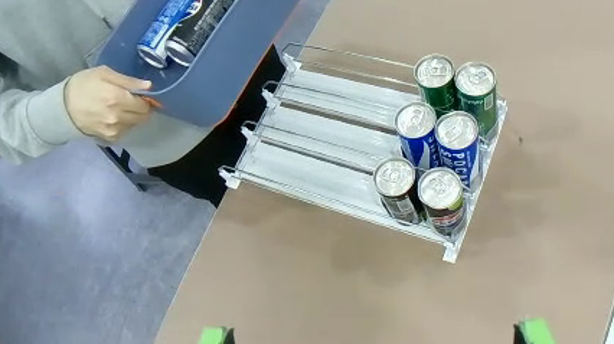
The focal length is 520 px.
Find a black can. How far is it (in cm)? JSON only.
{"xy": [190, 35], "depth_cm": 61.5}
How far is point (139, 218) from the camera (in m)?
1.890
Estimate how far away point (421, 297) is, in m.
0.673
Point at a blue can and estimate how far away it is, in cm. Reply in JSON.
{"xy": [414, 121], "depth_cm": 62.1}
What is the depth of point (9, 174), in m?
2.176
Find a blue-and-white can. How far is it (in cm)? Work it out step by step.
Position in the image: (456, 128)
Edge pixels: (440, 152), (479, 149)
Size in pixels = sqrt((479 - 440)^2 + (152 - 149)^2) = 39 px
True size ≈ 4.9 cm
Depth = focal length * true size / size in pixels = 520 * 4.9 / 39 = 65.3 cm
